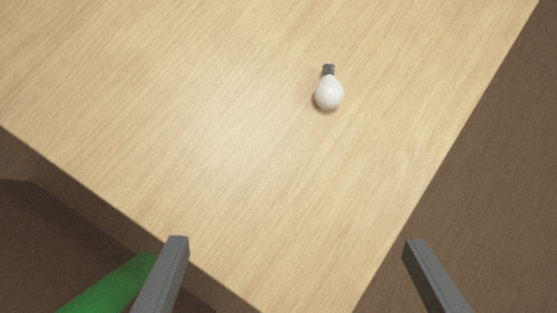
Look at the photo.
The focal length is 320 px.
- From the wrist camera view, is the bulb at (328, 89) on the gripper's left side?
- No.
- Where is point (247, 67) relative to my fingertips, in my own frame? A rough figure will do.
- 4 centimetres to the left, then 0 centimetres up, then 33 centimetres forward.
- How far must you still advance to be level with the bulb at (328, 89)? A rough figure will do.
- 30 centimetres.
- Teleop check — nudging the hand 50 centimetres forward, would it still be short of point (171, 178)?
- No.
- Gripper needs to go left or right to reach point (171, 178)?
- Left.
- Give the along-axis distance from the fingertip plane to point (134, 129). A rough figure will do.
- 27 centimetres.
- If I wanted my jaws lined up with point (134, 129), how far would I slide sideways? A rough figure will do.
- 18 centimetres to the left.
